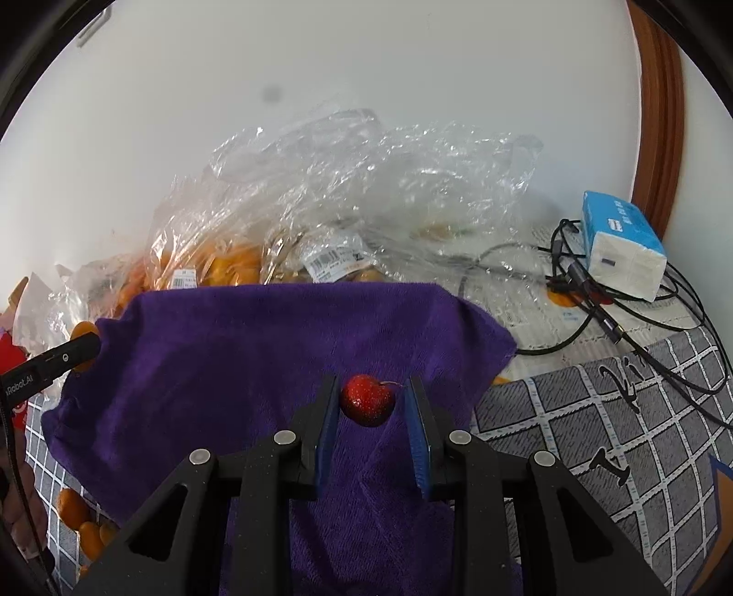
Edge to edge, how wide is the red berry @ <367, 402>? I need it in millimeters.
~23 millimeters
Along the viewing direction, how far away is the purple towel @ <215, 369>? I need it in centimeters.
~19.8 centimeters
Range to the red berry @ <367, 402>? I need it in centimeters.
~10.9 centimeters
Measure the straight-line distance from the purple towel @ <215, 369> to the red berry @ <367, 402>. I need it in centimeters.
~15.2 centimeters
